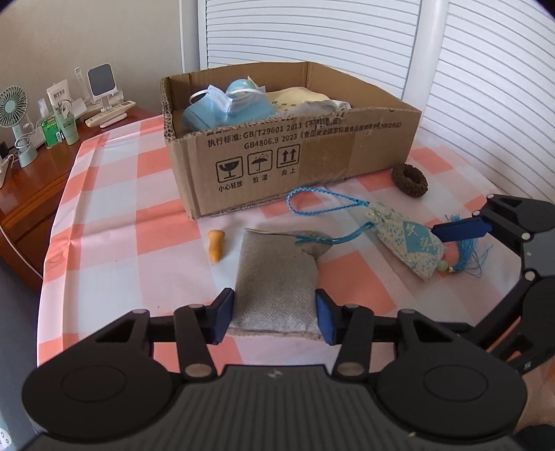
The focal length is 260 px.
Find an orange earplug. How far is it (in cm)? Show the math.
Location: (214, 235)
Edges: (216, 229), (216, 262)
Span in pixels = 262 - 229 = 33 px
Real span ≈ 2.4 cm
Depth = focal length · real span / span in pixels = 260 · 2.4 / 33 = 18.9 cm
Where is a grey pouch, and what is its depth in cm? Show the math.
Location: (276, 273)
Edges: (236, 279), (315, 288)
Span in pixels = √((315 - 236)² + (288 - 279)²) = 80 px
Real span ≈ 4.4 cm
Depth = focal length · real span / span in pixels = 260 · 4.4 / 80 = 14.3 cm
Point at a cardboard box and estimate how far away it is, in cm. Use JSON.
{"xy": [224, 168], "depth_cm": 18.0}
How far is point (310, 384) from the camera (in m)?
0.054
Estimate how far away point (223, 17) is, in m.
0.599
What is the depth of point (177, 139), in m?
0.149
